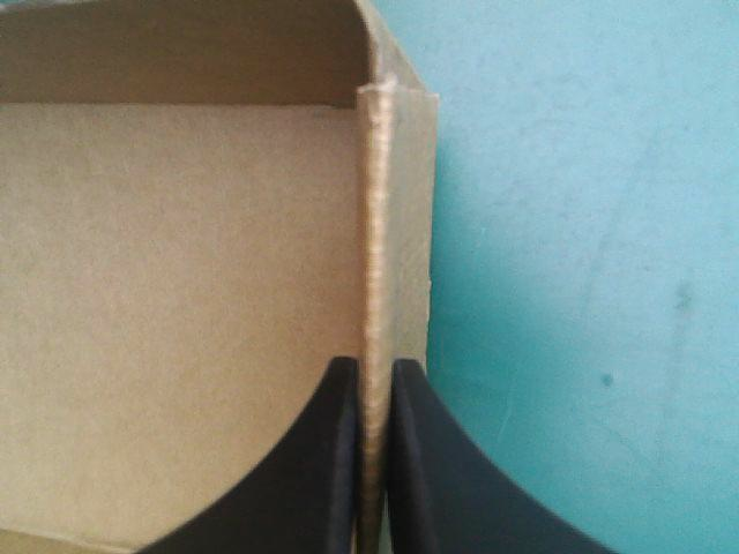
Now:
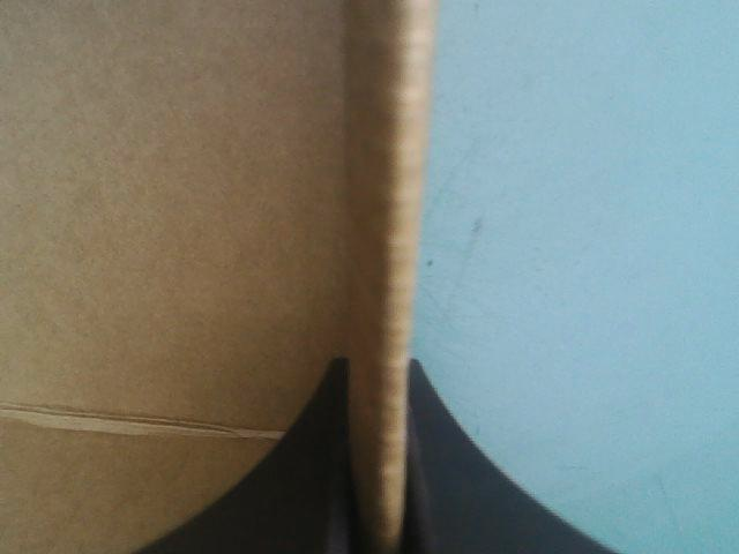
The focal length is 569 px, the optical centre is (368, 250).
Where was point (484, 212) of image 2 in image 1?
[694, 272]
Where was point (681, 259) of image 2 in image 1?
out of view
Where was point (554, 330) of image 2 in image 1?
out of view
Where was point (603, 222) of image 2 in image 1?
out of view
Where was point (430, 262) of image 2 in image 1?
[608, 378]
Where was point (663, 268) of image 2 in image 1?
out of view
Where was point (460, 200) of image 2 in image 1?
[642, 257]
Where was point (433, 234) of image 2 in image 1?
[604, 328]
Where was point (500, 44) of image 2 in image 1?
out of view
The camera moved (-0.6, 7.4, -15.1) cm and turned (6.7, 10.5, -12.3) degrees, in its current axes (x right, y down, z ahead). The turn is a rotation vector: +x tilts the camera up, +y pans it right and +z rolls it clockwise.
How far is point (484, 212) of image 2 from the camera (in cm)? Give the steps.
In image 1: (694, 272)
Lens distortion: small
Without the rotation = (694, 272) rotated by (-6.7, -10.5, 12.3) degrees = (554, 389)
Parallax in y = 389 − 212 = 177 px
Pixels from centre = 389 − 250 = 139 px
Depth = (focal length × move down − pixels from centre × move ahead) ÷ parallax = (569 × 7.4 − 139 × (-15.1)) ÷ 177 = (4210.6 − (-2098.9)) ÷ 177 = 6309.5 ÷ 177 = 35.6 cm
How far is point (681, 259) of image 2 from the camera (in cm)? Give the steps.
In image 1: out of view, so can't triangulate
Depth ≈ 35.2 cm
